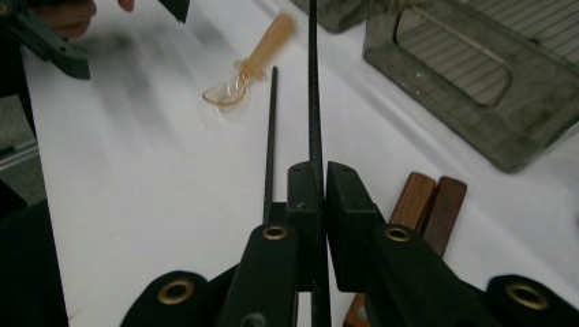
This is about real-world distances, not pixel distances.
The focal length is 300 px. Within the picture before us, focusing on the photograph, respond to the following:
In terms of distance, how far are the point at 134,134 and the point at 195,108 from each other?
5.1 cm

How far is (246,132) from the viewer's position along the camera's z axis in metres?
0.22

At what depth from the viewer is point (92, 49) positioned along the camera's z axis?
0.29 m

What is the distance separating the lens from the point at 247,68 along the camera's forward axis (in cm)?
24.8

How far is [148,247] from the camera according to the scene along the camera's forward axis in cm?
18.1

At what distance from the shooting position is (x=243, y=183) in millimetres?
199

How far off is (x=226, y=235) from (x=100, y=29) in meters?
0.28

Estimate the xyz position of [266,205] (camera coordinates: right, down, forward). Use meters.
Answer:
(-0.014, 0.026, 0.186)

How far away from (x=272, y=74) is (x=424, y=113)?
12.5 centimetres

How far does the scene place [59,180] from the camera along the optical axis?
21.3cm

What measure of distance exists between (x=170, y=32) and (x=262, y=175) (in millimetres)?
202

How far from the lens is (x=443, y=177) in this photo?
0.18 metres

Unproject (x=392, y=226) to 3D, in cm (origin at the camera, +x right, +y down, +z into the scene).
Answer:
(2.5, 1.5, 7.0)

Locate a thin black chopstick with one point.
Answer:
[314, 96]

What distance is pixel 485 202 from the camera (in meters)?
0.18

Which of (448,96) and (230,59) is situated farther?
(230,59)

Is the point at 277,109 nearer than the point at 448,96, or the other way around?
the point at 448,96

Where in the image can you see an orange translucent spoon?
(249, 70)
